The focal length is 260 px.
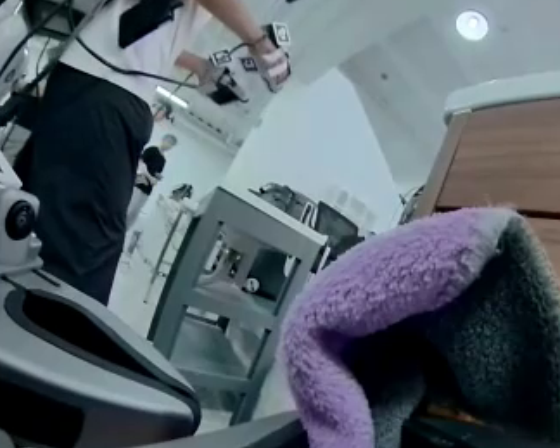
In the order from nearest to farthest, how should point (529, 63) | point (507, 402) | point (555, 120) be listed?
point (507, 402) < point (555, 120) < point (529, 63)

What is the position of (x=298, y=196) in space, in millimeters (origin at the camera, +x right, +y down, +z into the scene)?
(164, -263, 2522)

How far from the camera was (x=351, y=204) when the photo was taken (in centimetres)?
413.8

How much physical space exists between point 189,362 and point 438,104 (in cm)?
583.2

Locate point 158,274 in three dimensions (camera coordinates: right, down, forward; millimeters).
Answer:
(-1039, 383, 2217)

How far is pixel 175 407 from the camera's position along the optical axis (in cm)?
8.3

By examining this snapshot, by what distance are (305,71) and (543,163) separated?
3419 millimetres

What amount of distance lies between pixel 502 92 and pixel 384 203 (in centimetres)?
471.2

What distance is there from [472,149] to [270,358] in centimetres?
93.5

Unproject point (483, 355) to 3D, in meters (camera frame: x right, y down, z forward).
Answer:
(0.064, 0.041, 0.059)

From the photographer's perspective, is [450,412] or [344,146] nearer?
[450,412]

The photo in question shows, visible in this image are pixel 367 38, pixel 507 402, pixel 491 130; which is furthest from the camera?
pixel 367 38

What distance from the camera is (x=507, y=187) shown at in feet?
0.286

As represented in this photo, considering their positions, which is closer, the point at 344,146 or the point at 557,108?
the point at 557,108

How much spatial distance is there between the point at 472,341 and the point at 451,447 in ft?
0.114

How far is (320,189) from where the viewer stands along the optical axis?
385.8 cm

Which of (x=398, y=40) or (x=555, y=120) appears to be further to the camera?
(x=398, y=40)

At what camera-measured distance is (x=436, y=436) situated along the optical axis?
0.162 ft

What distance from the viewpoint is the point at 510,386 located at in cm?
5.0

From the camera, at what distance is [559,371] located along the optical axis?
0.037 meters

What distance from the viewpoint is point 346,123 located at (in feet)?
13.372

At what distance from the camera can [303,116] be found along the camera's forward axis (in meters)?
3.648

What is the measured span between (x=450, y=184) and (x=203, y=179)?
494.3 centimetres
